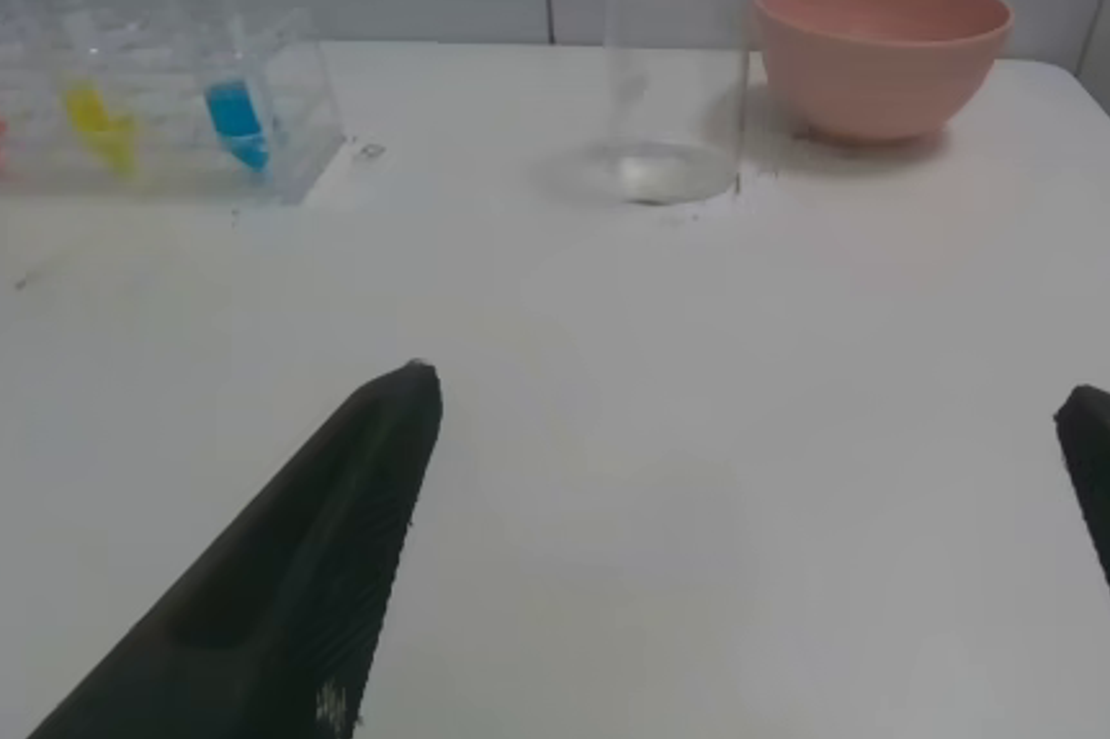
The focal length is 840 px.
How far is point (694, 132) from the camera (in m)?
0.461
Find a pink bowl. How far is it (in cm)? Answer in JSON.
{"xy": [843, 52], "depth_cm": 43.6}
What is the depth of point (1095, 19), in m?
0.609
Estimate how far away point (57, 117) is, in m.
0.439
